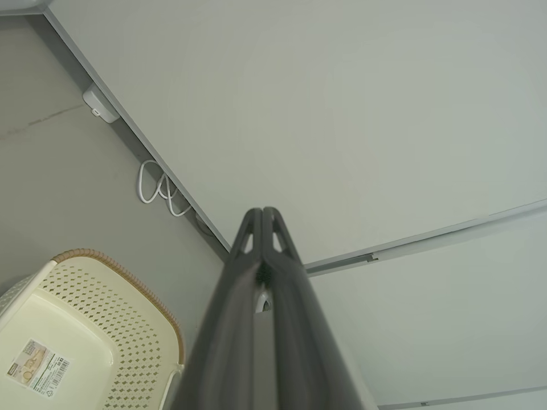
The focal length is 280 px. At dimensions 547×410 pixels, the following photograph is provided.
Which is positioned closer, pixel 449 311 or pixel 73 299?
pixel 73 299

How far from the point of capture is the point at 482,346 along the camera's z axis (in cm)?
112.3

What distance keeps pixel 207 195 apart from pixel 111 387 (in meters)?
0.489

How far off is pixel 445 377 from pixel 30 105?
1.806m

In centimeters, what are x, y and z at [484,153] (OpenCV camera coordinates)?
(51.9, -12.7, 67.2)

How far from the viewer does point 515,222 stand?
77.8 centimetres

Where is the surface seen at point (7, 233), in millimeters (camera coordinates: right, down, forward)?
(-439, 47, 438)

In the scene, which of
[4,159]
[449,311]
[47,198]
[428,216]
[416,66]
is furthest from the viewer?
[449,311]

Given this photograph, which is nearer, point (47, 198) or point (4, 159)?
point (4, 159)

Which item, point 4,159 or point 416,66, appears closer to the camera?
point 4,159

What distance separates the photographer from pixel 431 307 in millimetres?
1021

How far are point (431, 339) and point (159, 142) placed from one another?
4.100 feet

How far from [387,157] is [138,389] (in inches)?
28.28

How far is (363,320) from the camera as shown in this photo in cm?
110.5

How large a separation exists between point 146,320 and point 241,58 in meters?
0.555

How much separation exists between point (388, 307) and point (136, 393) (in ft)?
2.902

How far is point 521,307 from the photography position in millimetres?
972

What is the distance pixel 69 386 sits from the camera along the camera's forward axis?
1.446 feet

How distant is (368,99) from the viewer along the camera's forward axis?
618 mm

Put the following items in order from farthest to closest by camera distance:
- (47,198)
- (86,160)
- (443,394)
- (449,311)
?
1. (443,394)
2. (449,311)
3. (86,160)
4. (47,198)

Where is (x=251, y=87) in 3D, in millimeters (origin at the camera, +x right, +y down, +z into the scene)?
(-49, -267, 619)

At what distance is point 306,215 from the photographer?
829 mm

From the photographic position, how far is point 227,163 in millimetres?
739
